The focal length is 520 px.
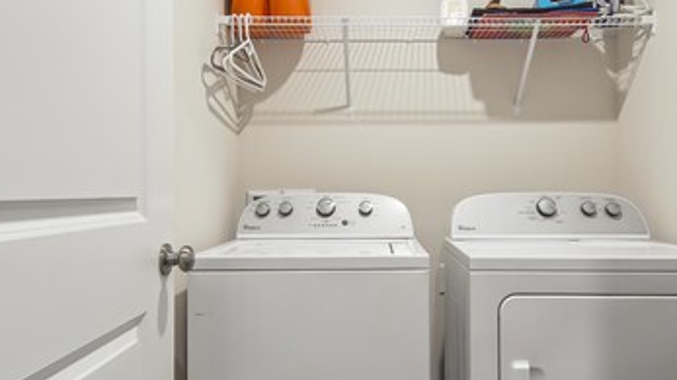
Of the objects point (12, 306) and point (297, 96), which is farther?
point (297, 96)

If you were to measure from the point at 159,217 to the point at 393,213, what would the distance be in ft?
3.70

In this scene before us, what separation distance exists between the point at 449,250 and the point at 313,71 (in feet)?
3.26

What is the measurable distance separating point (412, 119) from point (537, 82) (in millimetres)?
566

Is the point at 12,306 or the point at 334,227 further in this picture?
the point at 334,227

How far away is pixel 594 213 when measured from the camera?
6.42 feet

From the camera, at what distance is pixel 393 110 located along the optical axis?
2.28m

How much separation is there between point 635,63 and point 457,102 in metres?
0.71

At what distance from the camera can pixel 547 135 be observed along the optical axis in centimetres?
225

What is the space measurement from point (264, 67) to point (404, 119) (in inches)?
25.7

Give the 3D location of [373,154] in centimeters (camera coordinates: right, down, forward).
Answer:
(15, -15, 227)

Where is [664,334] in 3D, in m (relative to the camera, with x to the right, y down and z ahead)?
(0.84, 0.37, 1.33)

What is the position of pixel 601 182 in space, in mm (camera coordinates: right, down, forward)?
(1147, -33, 2248)

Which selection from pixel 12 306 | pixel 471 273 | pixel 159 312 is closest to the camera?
pixel 12 306

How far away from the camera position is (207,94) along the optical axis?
6.01 ft

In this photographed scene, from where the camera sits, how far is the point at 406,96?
2275mm

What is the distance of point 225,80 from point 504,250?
121cm

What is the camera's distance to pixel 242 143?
228cm

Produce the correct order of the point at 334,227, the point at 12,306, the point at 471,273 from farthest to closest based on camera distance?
1. the point at 334,227
2. the point at 471,273
3. the point at 12,306

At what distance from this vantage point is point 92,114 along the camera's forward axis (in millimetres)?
788

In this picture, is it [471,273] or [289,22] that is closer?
[471,273]

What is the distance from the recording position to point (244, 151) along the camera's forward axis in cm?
228

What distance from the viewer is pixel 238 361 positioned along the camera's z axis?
140 cm
